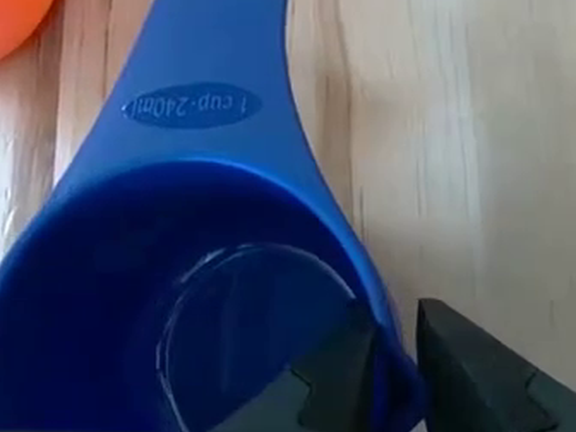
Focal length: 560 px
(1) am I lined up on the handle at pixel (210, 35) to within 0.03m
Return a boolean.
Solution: False
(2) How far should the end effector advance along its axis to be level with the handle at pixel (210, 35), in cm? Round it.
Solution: 3
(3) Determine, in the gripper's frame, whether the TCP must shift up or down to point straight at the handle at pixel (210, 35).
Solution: up
